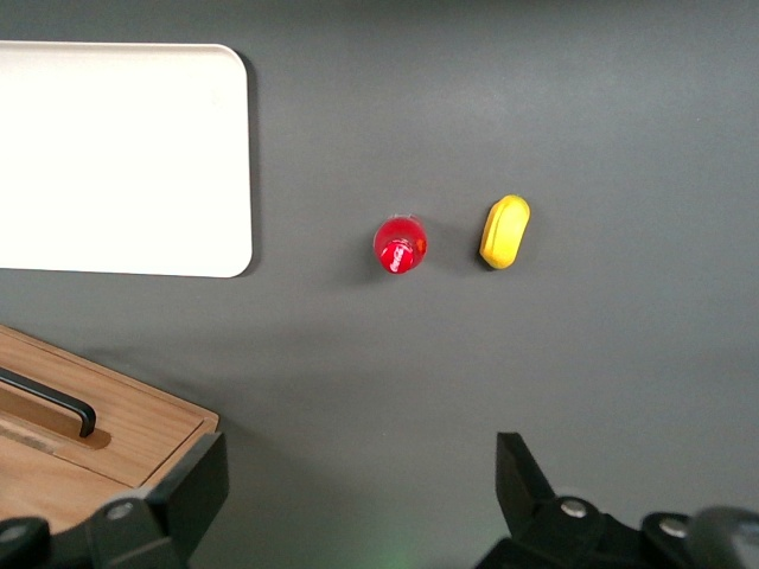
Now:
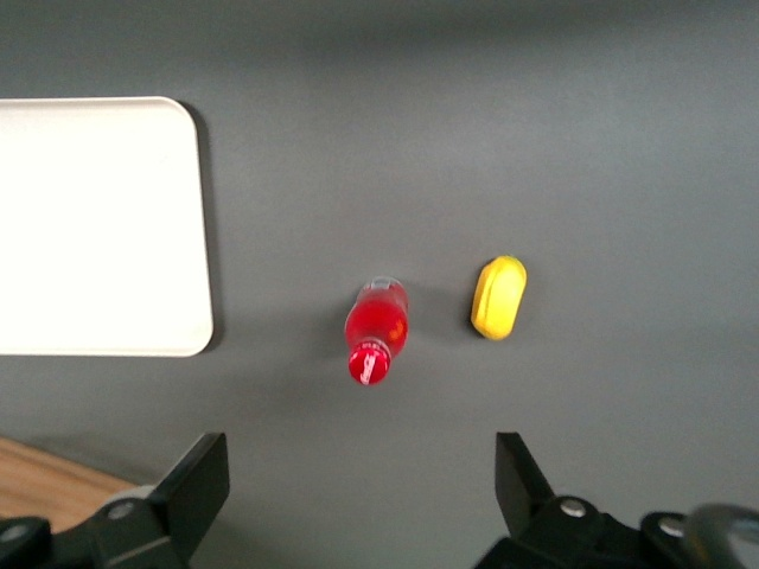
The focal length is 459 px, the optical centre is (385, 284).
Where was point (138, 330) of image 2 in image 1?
[185, 253]
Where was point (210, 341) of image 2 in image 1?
[249, 264]
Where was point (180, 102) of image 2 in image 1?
[235, 50]
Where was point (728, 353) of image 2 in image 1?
[704, 291]
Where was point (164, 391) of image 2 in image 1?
[205, 310]
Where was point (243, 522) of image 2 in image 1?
[270, 432]
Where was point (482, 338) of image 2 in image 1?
[489, 269]
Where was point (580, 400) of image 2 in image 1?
[573, 329]
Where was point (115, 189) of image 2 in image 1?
[172, 126]
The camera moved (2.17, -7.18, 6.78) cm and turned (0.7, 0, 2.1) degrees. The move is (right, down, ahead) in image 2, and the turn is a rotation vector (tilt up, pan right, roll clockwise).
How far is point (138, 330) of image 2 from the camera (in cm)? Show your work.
Same point in image 1: (185, 253)
Lens distortion: small
With the camera's turn undone = (185, 253) rotated by (-0.7, 0, -2.1) degrees = (184, 266)
Shift in y = 266 - 330 = -64 px
Pixels from centre = 266 - 284 = -18 px
Depth = (focal length * move down - pixels from centre * move ahead) / shift = (459 * (-7.18) - (-18) * 6.78) / (-64) = (-3295.62 - (-122.04)) / (-64) = -3173.58 / (-64) = 49.6 cm
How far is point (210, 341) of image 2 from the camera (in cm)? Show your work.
Same point in image 1: (249, 264)
Lens distortion: small
With the camera's turn undone = (249, 264) rotated by (-0.7, 0, -2.1) degrees = (249, 275)
Shift in y = 275 - 341 = -66 px
Pixels from centre = 275 - 284 = -9 px
Depth = (focal length * move down - pixels from centre * move ahead) / shift = (459 * (-7.18) - (-9) * 6.78) / (-66) = (-3295.62 - (-61.02)) / (-66) = -3234.6 / (-66) = 49.0 cm
